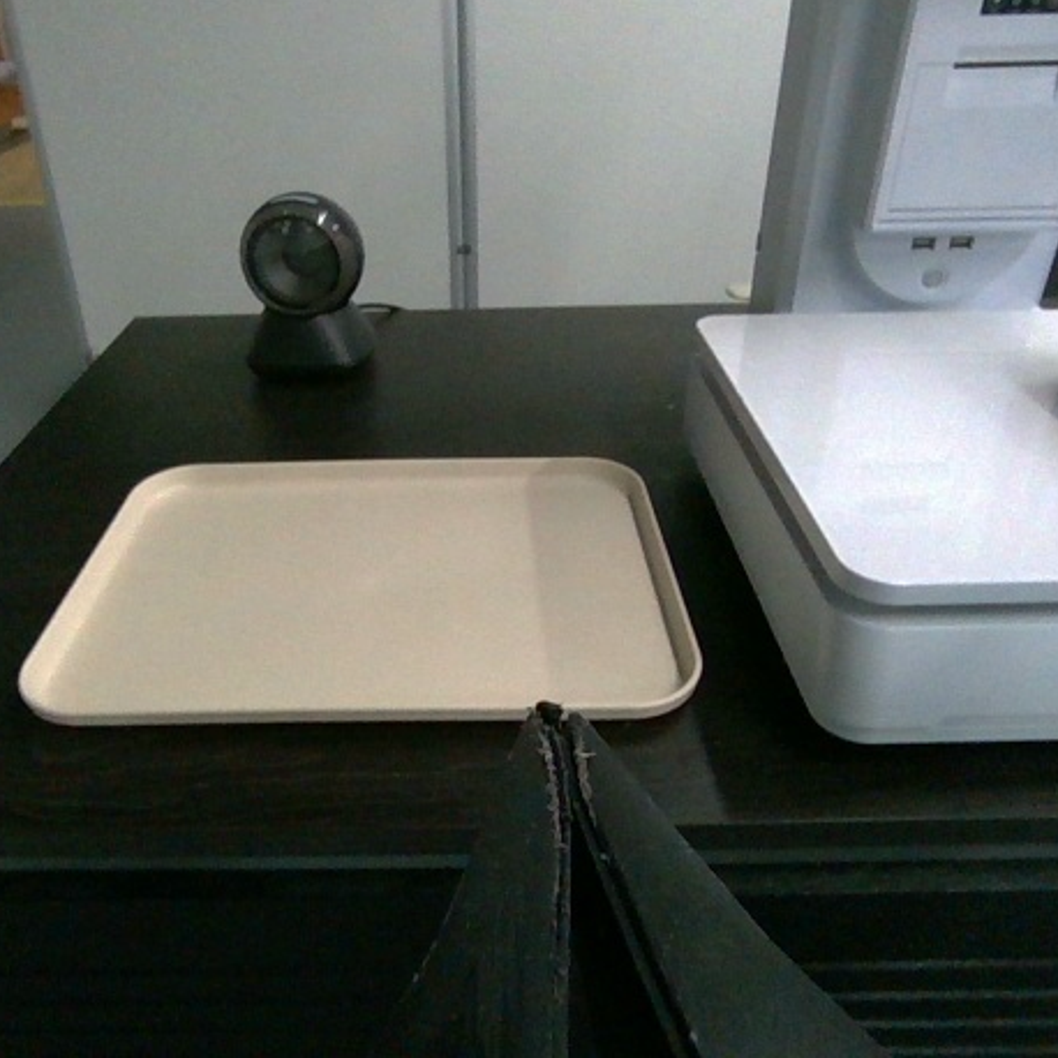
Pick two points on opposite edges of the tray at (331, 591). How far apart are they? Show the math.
Actual span ≈ 30.1 cm
Edge pixels: (69, 595), (676, 587)
Span in pixels = √((676 - 69)² + (595 - 587)²) = 607 px
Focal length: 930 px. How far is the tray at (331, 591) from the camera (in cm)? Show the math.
Depth = focal length · actual span / span in pixels = 930 · 30.1 / 607 = 46.1 cm
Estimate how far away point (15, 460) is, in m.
0.612
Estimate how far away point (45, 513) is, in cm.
55.2
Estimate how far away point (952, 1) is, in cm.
51.0
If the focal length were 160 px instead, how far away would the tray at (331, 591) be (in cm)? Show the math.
Depth = focal length · actual span / span in pixels = 160 · 30.1 / 607 = 7.9 cm
